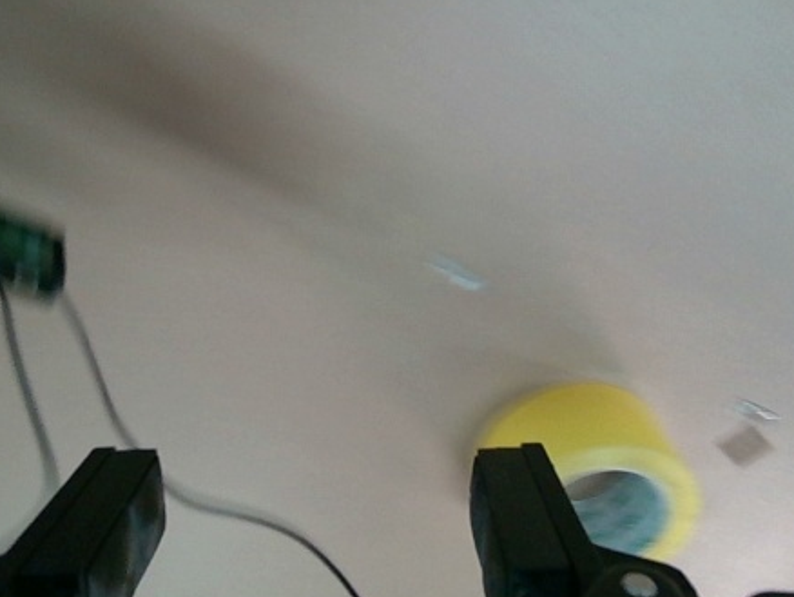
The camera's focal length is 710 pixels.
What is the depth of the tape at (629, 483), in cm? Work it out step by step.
Physical size ≈ 12.0 cm
Opposite edges: (528, 397), (691, 532)
Size in pixels = sqrt((691 - 528)^2 + (532 - 397)^2) = 212 px
Depth = focal length * physical size / size in pixels = 710 * 12.0 / 212 = 40.2 cm
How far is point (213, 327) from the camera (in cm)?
35.9
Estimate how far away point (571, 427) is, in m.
0.367
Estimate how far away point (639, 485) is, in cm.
37.6
